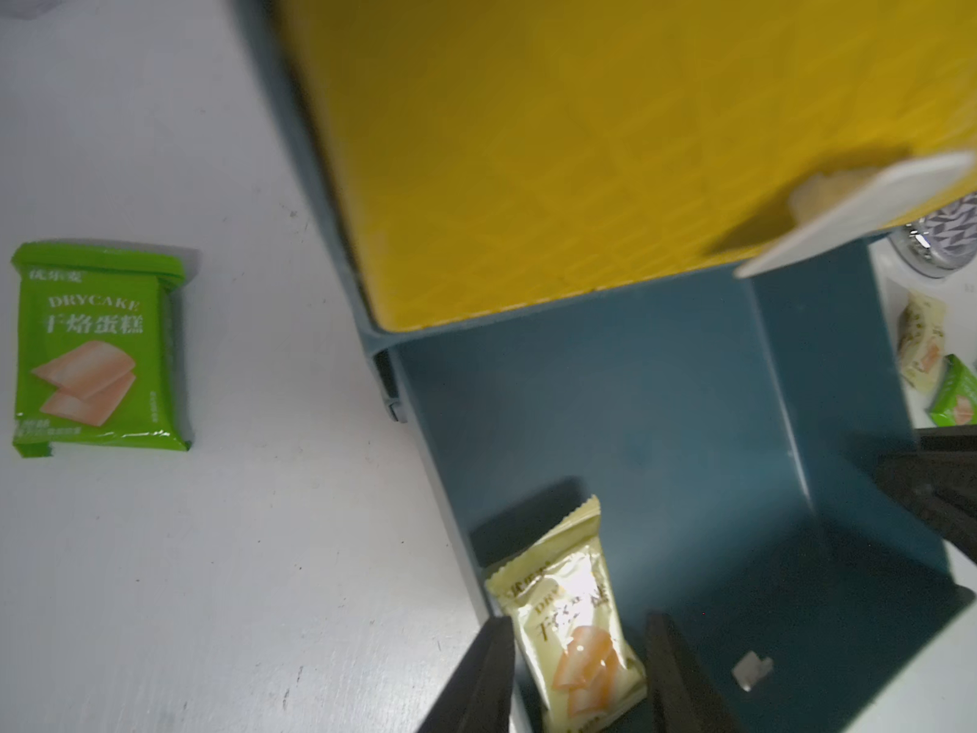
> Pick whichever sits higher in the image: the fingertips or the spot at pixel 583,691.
the fingertips
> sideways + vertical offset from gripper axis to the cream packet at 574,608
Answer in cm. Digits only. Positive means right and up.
(1.0, -5.6)
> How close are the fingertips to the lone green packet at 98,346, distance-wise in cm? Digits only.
21.4
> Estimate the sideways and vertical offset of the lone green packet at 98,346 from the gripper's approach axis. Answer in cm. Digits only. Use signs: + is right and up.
(-18.9, 2.3)
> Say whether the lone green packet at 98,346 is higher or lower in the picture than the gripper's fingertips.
higher
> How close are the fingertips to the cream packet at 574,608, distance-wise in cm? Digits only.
7.1
